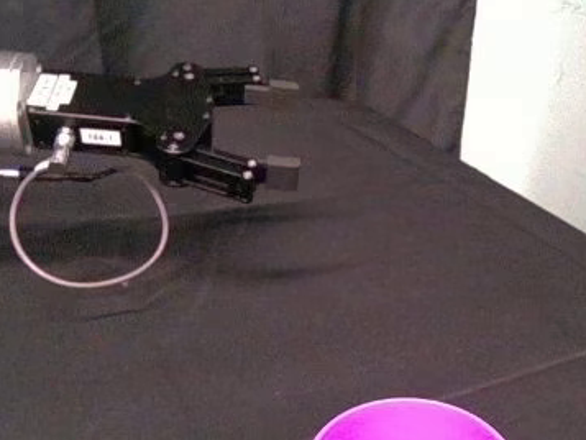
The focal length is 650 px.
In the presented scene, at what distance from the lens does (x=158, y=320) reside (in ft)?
1.29

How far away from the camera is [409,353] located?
1.193 ft

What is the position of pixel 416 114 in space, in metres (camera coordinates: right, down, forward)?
(0.174, -0.147, 0.912)

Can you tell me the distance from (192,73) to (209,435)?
222mm

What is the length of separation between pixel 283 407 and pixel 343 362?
0.166 ft

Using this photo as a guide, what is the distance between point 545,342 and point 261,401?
17.7 cm

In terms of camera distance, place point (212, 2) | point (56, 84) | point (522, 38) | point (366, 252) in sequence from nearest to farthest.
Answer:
point (56, 84)
point (366, 252)
point (212, 2)
point (522, 38)

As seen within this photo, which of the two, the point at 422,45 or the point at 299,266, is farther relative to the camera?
the point at 422,45

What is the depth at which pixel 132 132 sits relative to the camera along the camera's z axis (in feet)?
1.23

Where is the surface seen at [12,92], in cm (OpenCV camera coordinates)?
(-14.7, -6.6, 36.5)

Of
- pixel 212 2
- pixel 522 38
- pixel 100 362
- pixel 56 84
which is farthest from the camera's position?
pixel 522 38

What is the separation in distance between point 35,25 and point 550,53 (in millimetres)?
669

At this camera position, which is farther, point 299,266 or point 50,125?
point 299,266

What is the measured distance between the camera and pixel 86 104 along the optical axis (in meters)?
0.38

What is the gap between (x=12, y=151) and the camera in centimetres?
38.1

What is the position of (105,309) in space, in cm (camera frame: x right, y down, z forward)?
(-11.3, 5.6, 40.5)

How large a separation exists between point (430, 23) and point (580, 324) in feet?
1.94

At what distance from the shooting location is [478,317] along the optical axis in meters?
0.40

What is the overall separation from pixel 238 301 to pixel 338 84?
55.4cm

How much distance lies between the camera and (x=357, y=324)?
391 mm

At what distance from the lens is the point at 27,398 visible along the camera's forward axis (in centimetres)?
32.9

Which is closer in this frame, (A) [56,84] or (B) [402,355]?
(B) [402,355]

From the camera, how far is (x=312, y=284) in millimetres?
435
